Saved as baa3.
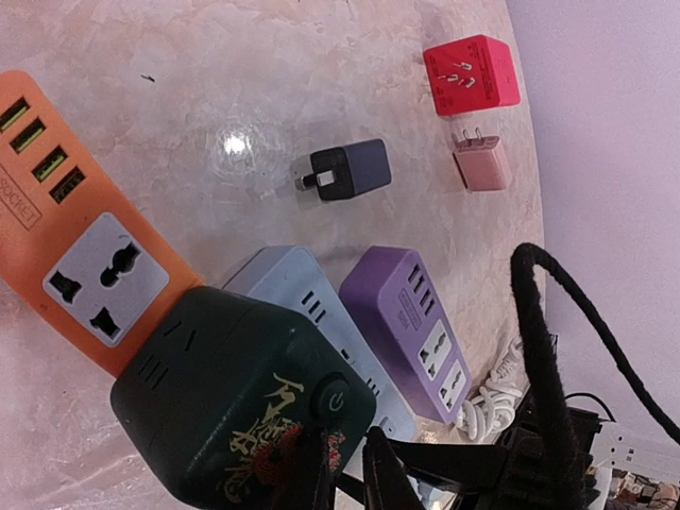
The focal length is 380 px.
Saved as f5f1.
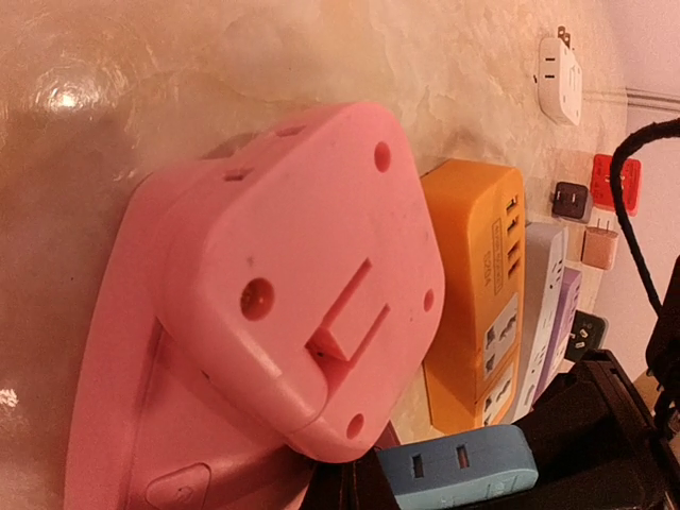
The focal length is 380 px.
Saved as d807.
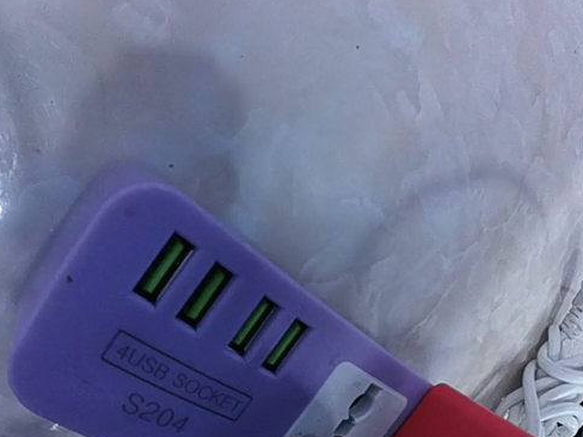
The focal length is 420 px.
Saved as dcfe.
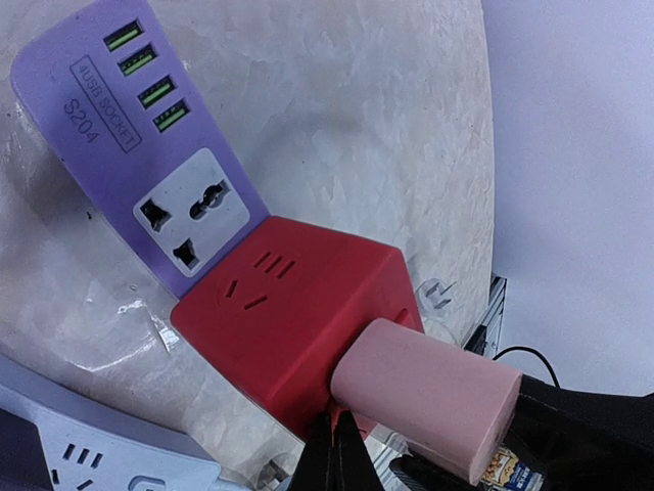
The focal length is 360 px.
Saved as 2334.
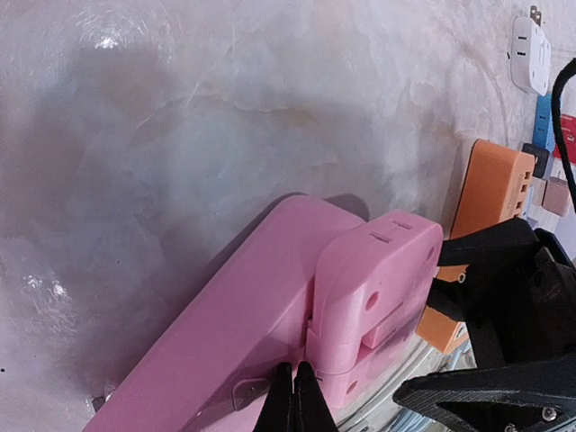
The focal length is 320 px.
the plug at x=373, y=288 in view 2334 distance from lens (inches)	3.2
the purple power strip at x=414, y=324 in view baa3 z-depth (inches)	9.1
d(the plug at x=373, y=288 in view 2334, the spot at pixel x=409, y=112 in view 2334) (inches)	3.6
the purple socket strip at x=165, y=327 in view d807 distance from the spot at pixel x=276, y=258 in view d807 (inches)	2.0
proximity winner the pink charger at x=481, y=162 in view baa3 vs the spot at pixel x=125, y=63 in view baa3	spot at pixel x=125, y=63 in view baa3
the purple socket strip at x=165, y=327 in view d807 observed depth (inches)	2.8
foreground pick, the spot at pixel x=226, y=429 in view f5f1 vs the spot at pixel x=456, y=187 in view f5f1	spot at pixel x=226, y=429 in view f5f1
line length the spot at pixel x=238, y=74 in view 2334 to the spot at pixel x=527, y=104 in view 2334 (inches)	10.5
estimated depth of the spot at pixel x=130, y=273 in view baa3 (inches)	4.4
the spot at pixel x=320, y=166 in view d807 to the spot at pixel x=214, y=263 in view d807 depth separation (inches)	1.8
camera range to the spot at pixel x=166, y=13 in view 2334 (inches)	2.8
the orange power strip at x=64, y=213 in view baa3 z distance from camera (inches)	3.8
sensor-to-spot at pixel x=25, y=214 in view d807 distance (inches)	3.2
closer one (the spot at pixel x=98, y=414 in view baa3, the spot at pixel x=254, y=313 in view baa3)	spot at pixel x=254, y=313 in view baa3
